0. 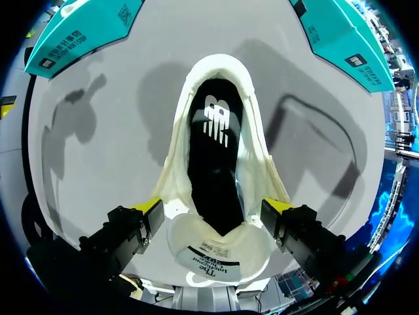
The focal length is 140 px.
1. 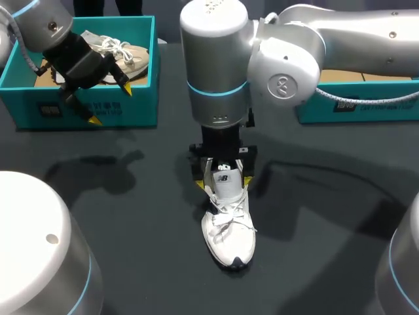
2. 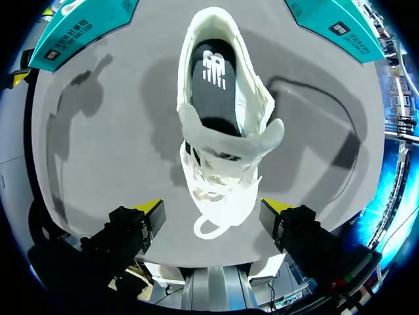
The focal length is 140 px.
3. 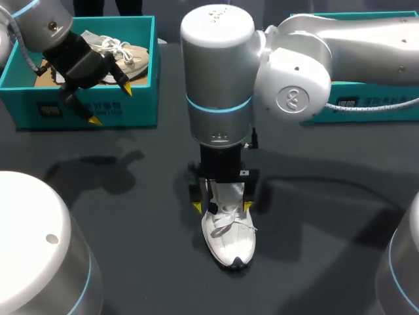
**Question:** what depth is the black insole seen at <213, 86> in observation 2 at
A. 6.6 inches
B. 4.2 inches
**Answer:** A

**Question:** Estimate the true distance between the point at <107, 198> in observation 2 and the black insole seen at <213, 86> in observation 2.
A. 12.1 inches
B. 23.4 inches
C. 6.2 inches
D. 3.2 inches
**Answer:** A

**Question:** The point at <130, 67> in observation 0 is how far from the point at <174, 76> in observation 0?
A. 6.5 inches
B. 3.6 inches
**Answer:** B

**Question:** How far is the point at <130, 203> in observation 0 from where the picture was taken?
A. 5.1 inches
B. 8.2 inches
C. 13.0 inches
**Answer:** B

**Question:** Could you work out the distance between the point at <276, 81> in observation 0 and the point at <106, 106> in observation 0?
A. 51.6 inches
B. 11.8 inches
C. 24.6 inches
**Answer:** B

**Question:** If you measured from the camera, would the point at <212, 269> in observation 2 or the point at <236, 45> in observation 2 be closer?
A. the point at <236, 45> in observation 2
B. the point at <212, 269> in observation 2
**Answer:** A

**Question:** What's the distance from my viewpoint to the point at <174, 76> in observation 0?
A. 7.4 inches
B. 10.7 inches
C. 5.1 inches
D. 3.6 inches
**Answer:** A

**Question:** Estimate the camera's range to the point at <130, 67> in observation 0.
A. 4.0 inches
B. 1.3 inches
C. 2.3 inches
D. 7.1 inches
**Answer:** D

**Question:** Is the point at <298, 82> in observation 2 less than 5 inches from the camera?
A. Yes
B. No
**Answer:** B

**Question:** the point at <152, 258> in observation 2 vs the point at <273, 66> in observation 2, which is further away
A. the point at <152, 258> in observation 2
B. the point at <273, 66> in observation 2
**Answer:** A

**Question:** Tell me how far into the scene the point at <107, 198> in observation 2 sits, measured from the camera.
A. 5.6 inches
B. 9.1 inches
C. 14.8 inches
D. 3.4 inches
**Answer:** B

